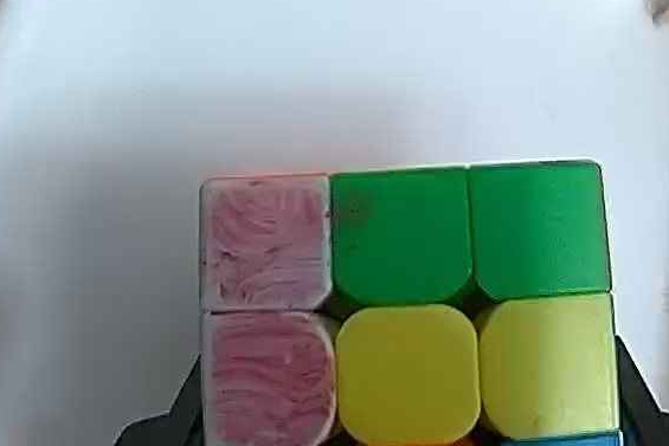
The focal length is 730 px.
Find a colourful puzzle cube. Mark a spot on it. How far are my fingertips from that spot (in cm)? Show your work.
Where the fingertips would meet: pixel (423, 367), depth ≈ 12.9 cm
Colourful puzzle cube: pixel (403, 362), depth ≈ 8.6 cm
Forward = object depth - fingertip depth = 8.6 - 12.9 = -4.3 cm
Right of the fingertips ≈ -0.3 cm
Down from the fingertips ≈ -1.3 cm
Distance = sqrt(forward^2 + right^2 + down^2) = sqrt((-4.3)^2 + (-0.3)^2 + (-1.3)^2) = 4.5 cm
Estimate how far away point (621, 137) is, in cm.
15.8
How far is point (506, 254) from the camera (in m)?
0.089
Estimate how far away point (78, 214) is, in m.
0.139
